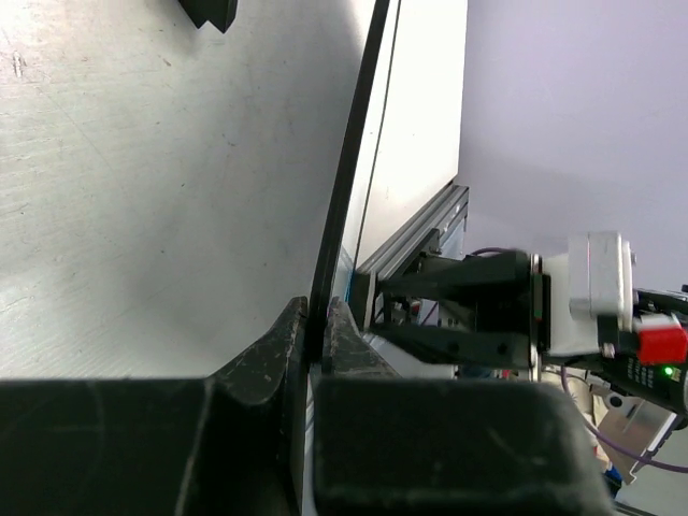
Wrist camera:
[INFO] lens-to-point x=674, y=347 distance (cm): 20.0
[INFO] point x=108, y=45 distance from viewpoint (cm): 17.5
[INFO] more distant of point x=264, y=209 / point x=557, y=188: point x=557, y=188
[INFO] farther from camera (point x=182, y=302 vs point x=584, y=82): point x=584, y=82
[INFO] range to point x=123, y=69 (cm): 18.2
